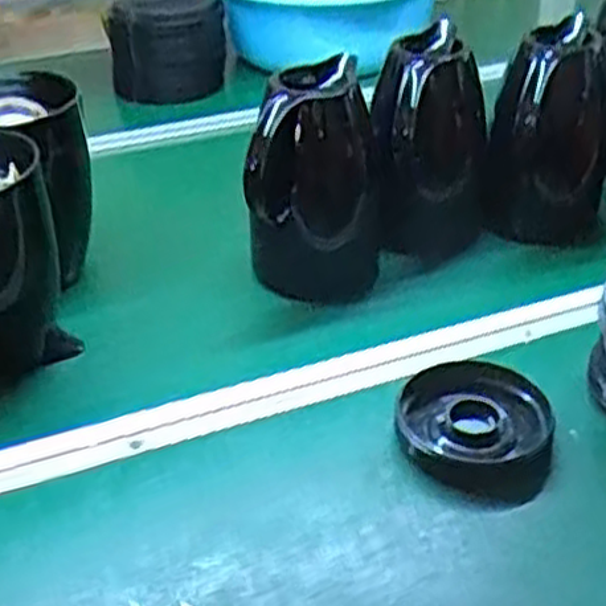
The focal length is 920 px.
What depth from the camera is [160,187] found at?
1.199 metres

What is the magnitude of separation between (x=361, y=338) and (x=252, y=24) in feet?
2.266

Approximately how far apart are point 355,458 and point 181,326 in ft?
0.742

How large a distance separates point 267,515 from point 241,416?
11.6 centimetres

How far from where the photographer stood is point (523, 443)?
0.714 m

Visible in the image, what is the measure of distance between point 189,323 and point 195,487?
0.198 meters

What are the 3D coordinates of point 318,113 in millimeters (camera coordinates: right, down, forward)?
(14, -177, 872)

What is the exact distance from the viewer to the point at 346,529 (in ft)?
2.156

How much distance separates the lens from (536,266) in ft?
3.194

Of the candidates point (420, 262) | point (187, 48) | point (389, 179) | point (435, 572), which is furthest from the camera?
point (187, 48)

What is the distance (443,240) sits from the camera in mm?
1048

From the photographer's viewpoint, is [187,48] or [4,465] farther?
[187,48]

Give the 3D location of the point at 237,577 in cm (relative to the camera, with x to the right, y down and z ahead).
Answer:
(-4.5, 18.7, 62.1)

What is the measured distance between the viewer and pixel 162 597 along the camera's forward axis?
0.610 m

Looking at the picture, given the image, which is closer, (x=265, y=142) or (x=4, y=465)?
(x=4, y=465)

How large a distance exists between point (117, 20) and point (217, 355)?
702mm

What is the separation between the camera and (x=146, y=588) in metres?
0.616

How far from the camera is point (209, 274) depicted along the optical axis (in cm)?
86.3

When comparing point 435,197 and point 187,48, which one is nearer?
point 435,197

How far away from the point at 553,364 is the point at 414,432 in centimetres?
16.9

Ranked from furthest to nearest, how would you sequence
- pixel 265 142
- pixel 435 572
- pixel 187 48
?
pixel 187 48 → pixel 265 142 → pixel 435 572

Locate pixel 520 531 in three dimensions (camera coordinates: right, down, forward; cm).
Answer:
(15.7, 16.5, 65.4)

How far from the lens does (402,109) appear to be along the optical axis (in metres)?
0.907
